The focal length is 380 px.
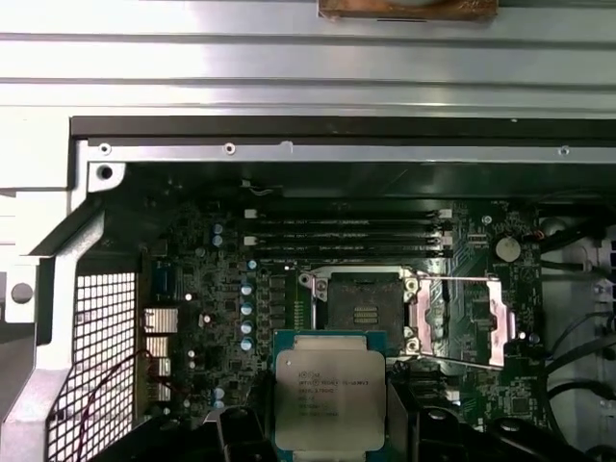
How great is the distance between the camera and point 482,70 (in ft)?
1.096

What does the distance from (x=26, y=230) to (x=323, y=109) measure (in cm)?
24.4

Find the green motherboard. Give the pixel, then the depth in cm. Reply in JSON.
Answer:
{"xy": [193, 279], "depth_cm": 29.8}

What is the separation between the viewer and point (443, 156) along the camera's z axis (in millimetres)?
155

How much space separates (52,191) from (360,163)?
0.124 meters

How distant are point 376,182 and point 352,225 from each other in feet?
0.181

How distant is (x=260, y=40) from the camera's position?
33.1cm

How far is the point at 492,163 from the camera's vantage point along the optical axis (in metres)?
0.157

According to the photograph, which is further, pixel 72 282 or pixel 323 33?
pixel 323 33

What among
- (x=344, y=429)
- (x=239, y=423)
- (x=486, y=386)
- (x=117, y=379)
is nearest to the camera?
(x=239, y=423)

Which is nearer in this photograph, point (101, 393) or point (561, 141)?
point (561, 141)

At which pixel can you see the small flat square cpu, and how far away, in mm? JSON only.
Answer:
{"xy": [329, 398], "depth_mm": 148}

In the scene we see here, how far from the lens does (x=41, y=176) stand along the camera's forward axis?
14.9 cm

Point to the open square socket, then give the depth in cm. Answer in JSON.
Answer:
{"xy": [366, 310], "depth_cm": 29.6}

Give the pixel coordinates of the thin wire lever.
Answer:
[452, 279]

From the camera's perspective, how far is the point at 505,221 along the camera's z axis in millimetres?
306

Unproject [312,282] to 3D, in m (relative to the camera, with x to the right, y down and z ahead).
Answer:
(0.004, 0.036, 0.297)

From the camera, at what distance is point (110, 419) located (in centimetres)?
21.9

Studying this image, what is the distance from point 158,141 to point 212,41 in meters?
0.222

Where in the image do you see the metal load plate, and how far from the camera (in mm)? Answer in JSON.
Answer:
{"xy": [496, 322], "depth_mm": 255}

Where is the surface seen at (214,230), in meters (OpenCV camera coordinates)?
(-0.071, -0.004, 0.292)

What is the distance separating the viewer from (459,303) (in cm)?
30.1
